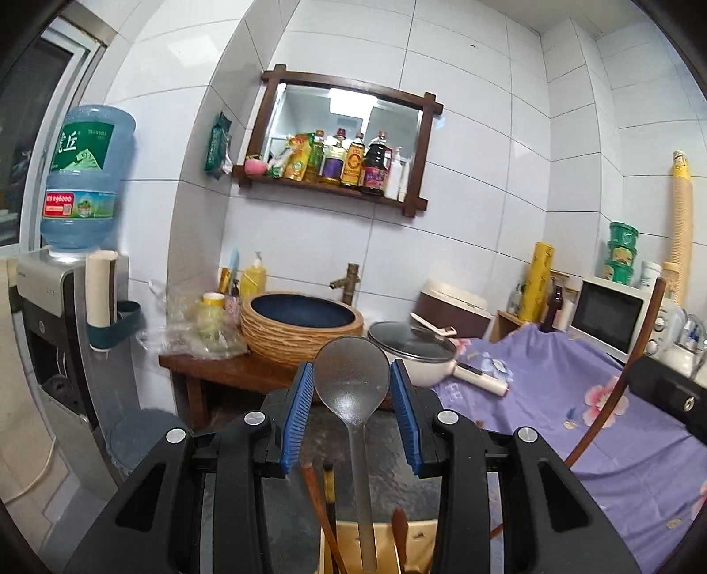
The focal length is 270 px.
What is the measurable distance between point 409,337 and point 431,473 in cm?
77.0

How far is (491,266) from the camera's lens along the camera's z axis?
1.140 metres

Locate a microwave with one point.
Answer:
(611, 313)

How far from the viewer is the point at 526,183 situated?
41.74 inches

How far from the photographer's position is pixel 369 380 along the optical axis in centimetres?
11.7

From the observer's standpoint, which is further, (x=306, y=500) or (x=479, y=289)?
(x=479, y=289)

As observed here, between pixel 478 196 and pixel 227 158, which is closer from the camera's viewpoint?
pixel 227 158

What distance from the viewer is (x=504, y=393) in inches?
25.14

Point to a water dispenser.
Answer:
(66, 309)

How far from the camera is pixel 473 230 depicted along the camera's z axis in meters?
1.094

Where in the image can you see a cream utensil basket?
[379, 545]

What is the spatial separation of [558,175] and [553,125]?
342 mm

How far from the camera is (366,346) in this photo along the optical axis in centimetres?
12.2

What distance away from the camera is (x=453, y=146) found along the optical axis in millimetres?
999

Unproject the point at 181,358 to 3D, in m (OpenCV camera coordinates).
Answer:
(-0.481, 0.173, 0.636)

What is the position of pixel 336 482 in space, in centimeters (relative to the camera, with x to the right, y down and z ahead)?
(-2.8, 32.1, 39.0)

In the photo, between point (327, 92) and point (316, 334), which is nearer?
point (316, 334)

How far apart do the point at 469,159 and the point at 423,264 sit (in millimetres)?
532

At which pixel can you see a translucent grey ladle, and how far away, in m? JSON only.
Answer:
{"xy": [351, 392], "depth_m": 0.116}

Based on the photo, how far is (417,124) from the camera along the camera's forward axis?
3.142ft

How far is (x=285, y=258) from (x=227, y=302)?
0.290 m
